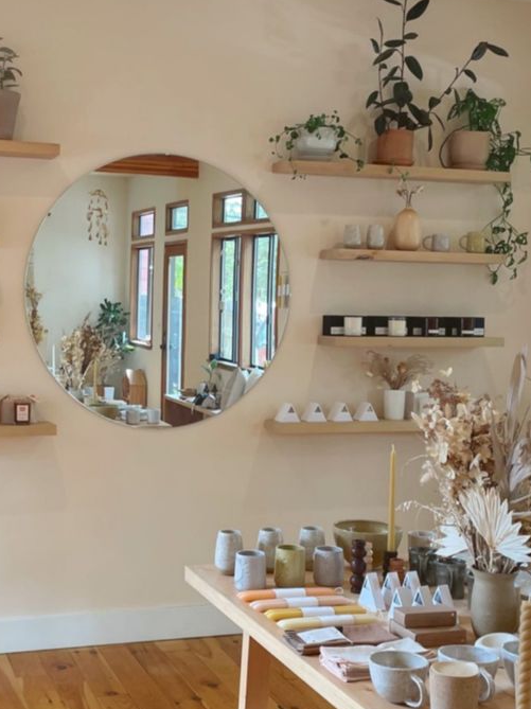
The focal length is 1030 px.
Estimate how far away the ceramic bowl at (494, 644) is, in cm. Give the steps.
Opposite edges: (478, 638), (517, 642)
Real span ~ 7.6 cm
Span in pixels = sqrt((517 - 478)**2 + (642 - 638)**2) = 39 px
Depth = focal length * real span / span in pixels = 1030 * 7.6 / 39 = 200.7 cm
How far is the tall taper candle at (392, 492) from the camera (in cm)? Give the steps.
Opposite edges: (392, 445), (391, 552)
Real span ~ 26.3 cm
Span in pixels = sqrt((392 - 391)**2 + (552 - 445)**2) = 107 px
Depth = focal length * real span / span in pixels = 1030 * 26.3 / 107 = 253.2 cm
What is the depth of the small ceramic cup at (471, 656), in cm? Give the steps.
Opposite edges: (438, 648), (498, 668)
Real span ~ 11.8 cm
Span in pixels = sqrt((498 - 438)**2 + (668 - 648)**2) = 63 px
Depth = focal length * real span / span in pixels = 1030 * 11.8 / 63 = 192.9 cm
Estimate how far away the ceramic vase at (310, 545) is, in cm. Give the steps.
Opposite edges: (309, 525), (309, 569)
Real span ~ 11.3 cm
Span in pixels = 569 - 525 = 44 px
Depth = focal length * real span / span in pixels = 1030 * 11.3 / 44 = 264.5 cm
